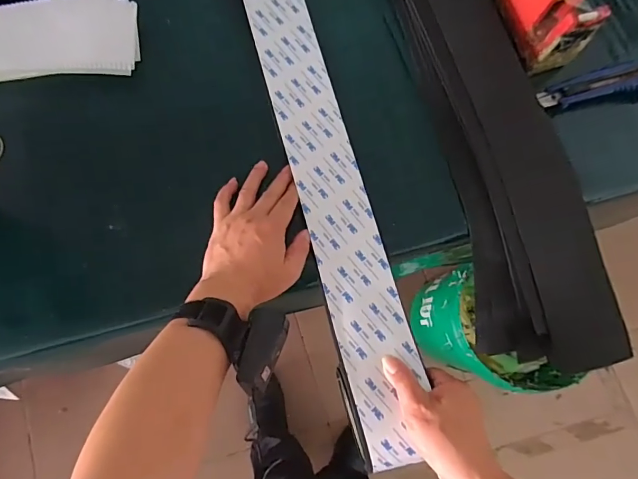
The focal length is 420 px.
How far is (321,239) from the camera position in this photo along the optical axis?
0.474m

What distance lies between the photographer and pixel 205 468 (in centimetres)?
110.7

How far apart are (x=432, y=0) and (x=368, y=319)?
15.62 inches

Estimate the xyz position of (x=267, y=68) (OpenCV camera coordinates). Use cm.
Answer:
(-6.7, -21.0, 51.1)

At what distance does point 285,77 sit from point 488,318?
0.374 metres

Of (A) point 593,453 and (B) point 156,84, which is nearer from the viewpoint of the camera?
(B) point 156,84

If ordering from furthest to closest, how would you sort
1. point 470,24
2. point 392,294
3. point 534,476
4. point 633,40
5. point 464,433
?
point 534,476 > point 633,40 > point 470,24 > point 392,294 > point 464,433

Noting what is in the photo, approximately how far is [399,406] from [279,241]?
0.204 m

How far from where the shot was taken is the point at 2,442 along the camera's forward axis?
102.6 centimetres

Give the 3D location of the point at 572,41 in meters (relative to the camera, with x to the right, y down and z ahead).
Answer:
(0.285, -0.228, 0.530)

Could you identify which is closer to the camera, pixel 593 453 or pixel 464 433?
pixel 464 433

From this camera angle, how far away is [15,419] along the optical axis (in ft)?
3.398

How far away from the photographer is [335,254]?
0.474 m

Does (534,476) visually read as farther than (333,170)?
Yes

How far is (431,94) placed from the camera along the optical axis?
1.749 ft

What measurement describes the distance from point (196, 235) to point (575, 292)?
428mm

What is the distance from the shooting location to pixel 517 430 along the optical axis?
3.891 feet

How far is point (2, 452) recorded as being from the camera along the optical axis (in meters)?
1.026

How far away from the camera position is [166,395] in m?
0.300

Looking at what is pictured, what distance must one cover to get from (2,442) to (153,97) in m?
1.098

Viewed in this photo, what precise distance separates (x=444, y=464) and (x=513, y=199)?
27.9 cm

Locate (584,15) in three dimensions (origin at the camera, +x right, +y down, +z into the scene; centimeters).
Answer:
(27.9, -24.2, 49.8)

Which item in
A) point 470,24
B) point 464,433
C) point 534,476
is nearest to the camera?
point 464,433
